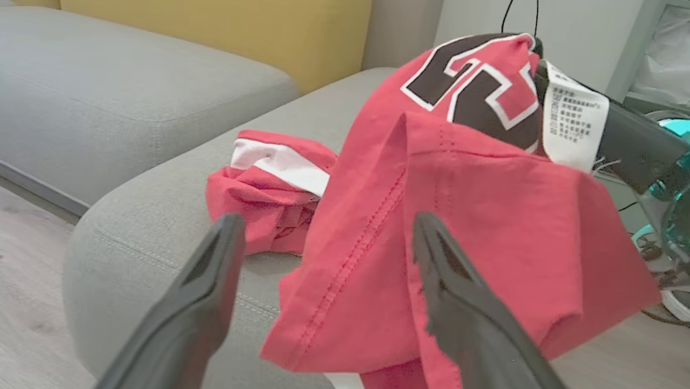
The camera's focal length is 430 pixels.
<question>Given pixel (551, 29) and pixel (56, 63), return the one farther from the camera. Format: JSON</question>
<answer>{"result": "pixel (551, 29)"}</answer>
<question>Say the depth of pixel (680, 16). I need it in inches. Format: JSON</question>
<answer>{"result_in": 43.3}</answer>
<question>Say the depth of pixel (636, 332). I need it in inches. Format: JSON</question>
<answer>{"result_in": 38.1}</answer>
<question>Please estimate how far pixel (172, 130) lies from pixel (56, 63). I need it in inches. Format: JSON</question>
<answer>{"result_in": 15.1}</answer>
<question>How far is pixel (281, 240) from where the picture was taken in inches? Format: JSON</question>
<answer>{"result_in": 17.7}</answer>
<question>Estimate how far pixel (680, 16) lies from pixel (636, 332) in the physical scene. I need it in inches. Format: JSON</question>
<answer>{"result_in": 33.0}</answer>
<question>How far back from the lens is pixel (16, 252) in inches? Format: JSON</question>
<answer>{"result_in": 35.2}</answer>
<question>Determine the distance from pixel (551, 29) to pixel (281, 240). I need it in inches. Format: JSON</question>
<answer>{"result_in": 52.0}</answer>
